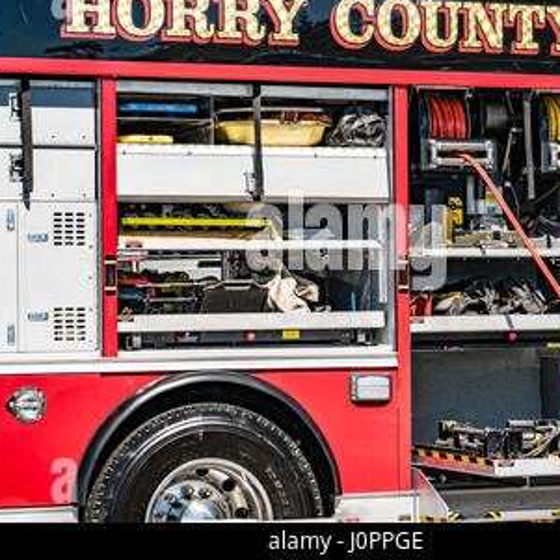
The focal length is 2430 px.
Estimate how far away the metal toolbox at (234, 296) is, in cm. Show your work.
Opposite edges: (200, 298), (267, 296)
Actual size: about 35.7 cm
Size in the image = sqrt((267 - 200)^2 + (298 - 296)^2) = 67 px
Depth = focal length * actual size / size in the image = 2430 * 35.7 / 67 = 1294.8 cm
